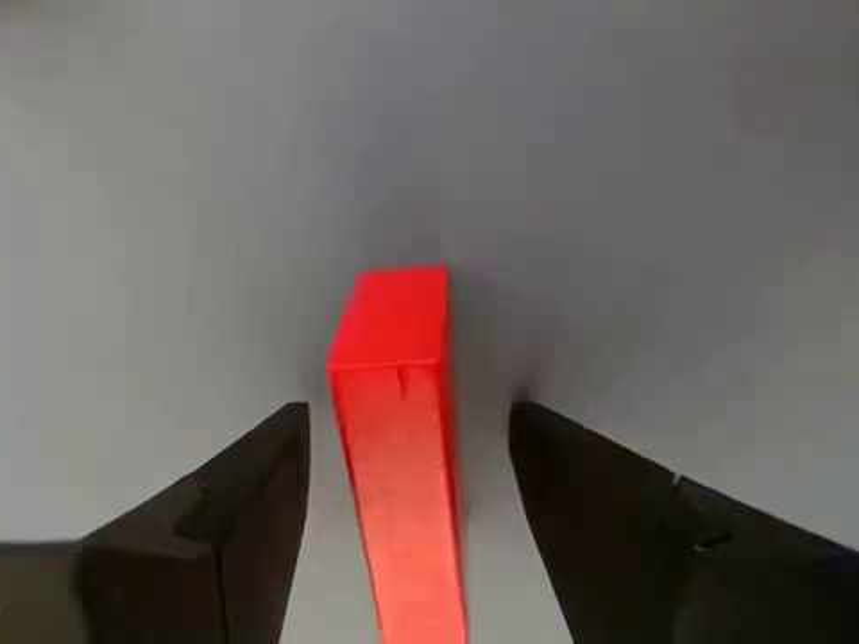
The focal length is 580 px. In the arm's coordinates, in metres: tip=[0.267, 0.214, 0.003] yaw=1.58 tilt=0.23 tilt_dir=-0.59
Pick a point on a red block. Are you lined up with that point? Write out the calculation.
Red block: at (398, 446)
Going straight down, the gripper lands at: (413, 422)
Offset right in the image ≈ -0.002 m
Offset up in the image ≈ 0.014 m, after correcting for the viewing angle (in raw pixels, the point is below the landing spot)
Image right, in the arm's axes = (cos(yaw), sin(yaw)) = (cos(1.58), sin(1.58)) = (-0.009, 1.000)
Image up, in the arm's axes = (-sin(yaw), cos(yaw)) = (-1.000, -0.009)
Move = offset right · image right + offset up · image up = -0.002 · (-0.009, 1.000) + 0.014 · (-1.000, -0.009) = (-0.014, -0.002) m
Goal = tip + move = (0.267, 0.214) + (-0.014, -0.002) = (0.253, 0.212) m
Distance to move = √((-0.014)² + (-0.002)²) = 0.014 m
Lined up (within 0.02 m)? 0.014 < 0.02, so yes
